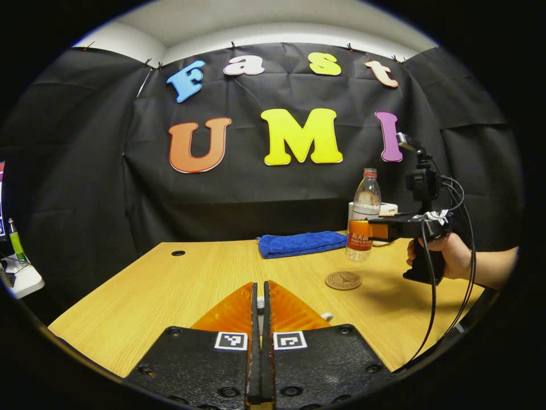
> Estimate how far from the lens pixel [173, 277] is.
15.1 inches from the camera.
> Estimate how far from the lens pixel [293, 240] is.
24.2 inches from the camera.
> Estimate how far from the lens pixel [339, 263] is.
18.4 inches from the camera.
> Estimate how far from the lens pixel [259, 95] is.
28.4 inches from the camera.
> Estimate how far from the lens pixel [272, 225] is.
29.1 inches from the camera.
